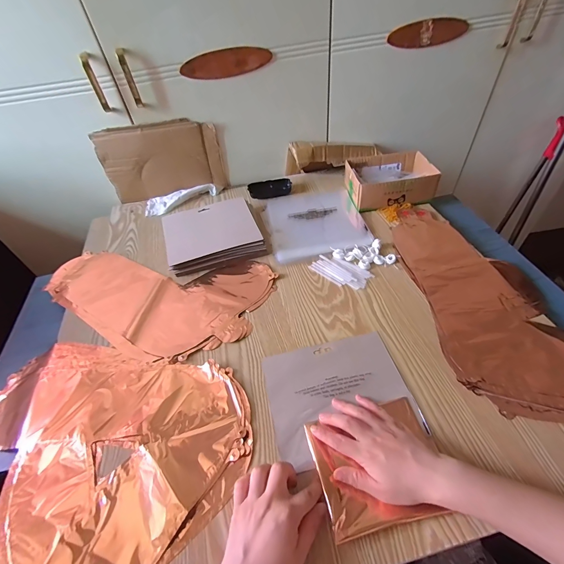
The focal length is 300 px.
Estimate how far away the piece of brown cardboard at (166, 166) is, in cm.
74.2
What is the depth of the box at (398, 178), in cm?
71.5
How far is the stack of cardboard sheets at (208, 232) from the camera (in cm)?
65.5
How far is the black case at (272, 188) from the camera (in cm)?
77.3
